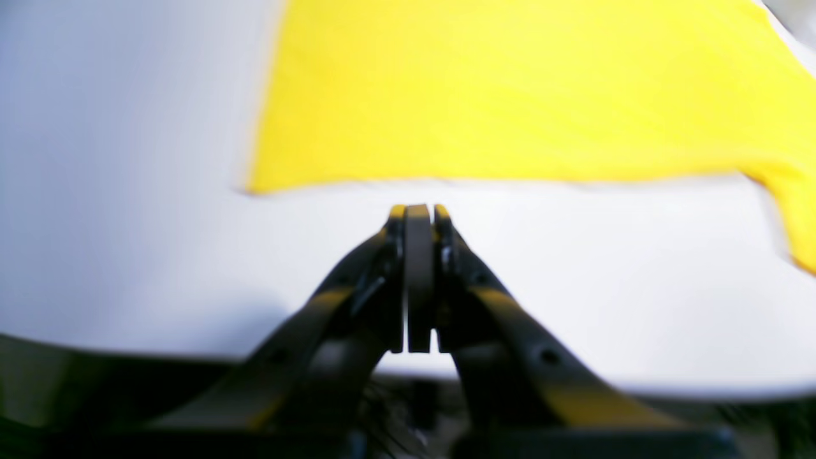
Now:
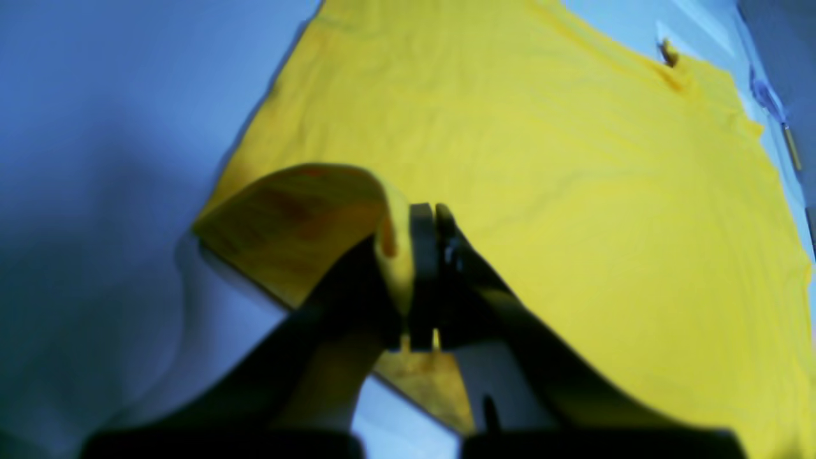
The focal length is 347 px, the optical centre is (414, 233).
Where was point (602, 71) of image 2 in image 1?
out of view
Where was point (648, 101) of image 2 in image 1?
out of view
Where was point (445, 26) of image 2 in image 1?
out of view
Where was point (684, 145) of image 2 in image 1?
out of view
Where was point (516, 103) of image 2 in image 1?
out of view
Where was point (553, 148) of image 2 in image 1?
out of view
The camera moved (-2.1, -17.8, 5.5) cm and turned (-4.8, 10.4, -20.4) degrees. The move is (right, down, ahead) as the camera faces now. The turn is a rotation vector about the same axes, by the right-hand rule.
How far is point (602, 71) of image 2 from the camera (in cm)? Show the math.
Match in image 1: out of view, so can't triangulate
Depth by eye ≈ 38.5 cm
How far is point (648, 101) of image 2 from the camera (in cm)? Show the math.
Match in image 1: out of view, so can't triangulate
Depth by eye ≈ 41.0 cm
